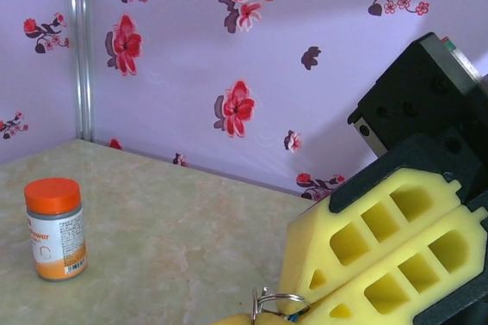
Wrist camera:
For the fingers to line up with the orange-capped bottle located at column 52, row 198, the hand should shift 8.0 inches left.
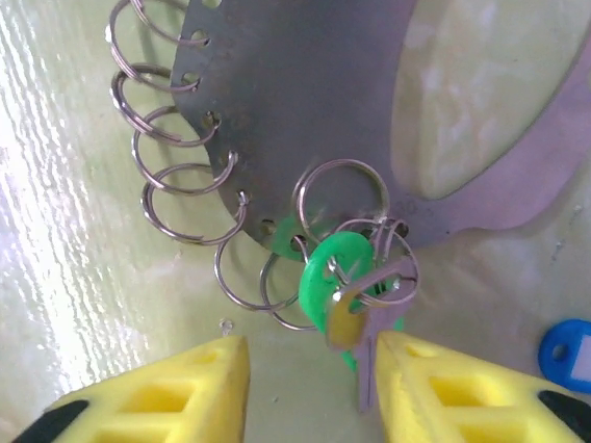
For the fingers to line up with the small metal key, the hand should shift 0.3 inches right.
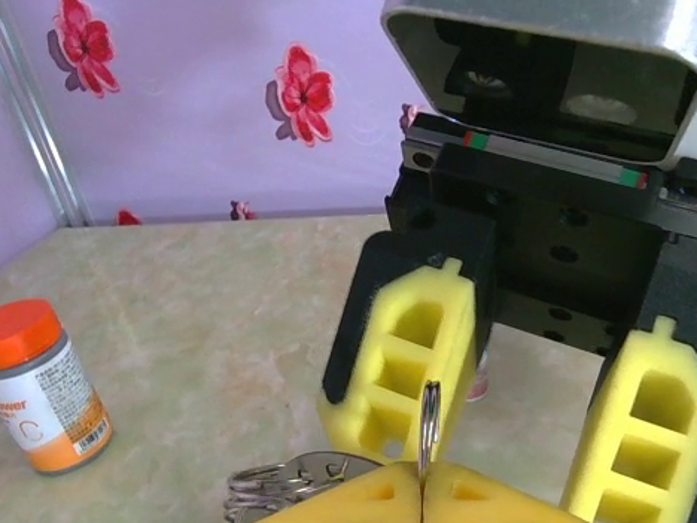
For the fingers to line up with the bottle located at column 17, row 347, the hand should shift 9.5 inches left.
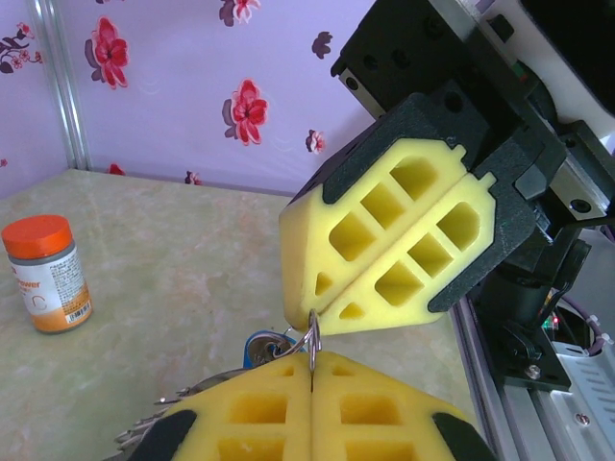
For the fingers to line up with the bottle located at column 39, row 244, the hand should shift 9.4 inches left.
